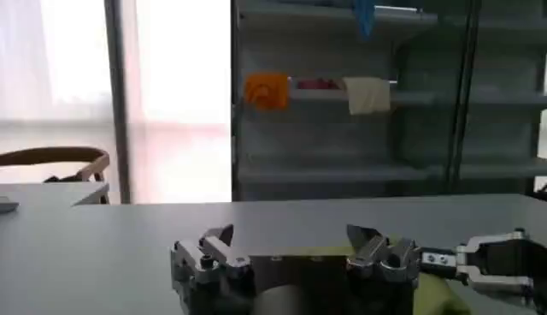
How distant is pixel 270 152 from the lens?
1.632m

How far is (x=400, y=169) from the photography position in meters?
1.413

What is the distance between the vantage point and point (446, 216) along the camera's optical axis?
0.626 m

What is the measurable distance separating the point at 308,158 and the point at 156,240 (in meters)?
1.159

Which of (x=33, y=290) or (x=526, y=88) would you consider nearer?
(x=33, y=290)

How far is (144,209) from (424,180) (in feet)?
4.229

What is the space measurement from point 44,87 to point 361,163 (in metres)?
1.895

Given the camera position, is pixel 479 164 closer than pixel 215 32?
Yes

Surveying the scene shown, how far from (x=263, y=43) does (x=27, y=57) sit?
1.384 m

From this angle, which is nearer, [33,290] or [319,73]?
[33,290]

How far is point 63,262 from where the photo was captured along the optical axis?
41.9 centimetres

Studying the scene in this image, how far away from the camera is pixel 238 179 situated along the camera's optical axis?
1.241 metres

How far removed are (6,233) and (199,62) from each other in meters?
1.385

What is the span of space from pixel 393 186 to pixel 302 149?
578 millimetres

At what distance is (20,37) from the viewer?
161.2 centimetres

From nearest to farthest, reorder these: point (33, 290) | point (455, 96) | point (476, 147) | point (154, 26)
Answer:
point (33, 290) < point (455, 96) < point (476, 147) < point (154, 26)

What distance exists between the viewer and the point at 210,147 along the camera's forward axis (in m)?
1.789

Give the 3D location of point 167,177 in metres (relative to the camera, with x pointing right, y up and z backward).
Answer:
(-0.685, -0.106, -1.812)

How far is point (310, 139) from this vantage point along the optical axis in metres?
1.641

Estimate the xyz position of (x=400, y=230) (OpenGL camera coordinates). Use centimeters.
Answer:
(24.5, -13.5, -54.6)

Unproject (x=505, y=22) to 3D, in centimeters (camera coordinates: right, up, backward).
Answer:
(96.3, 57.5, -116.7)

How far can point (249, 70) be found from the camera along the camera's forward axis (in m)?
1.557

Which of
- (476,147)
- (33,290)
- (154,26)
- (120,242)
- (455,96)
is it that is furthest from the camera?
(154,26)
